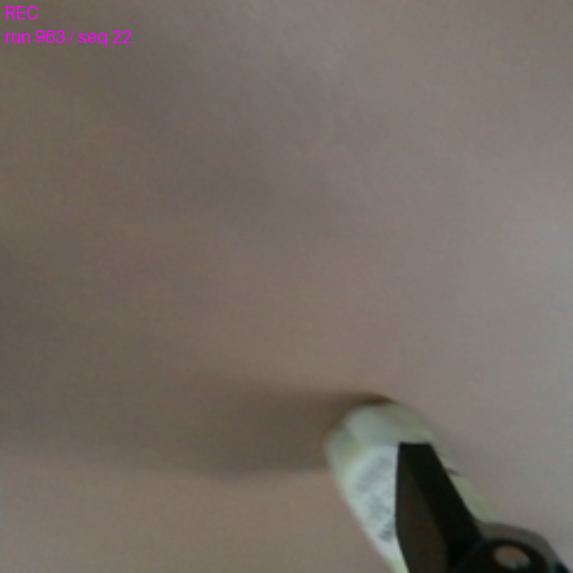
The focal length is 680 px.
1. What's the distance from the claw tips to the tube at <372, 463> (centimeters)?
Close to 34.1 centimetres.
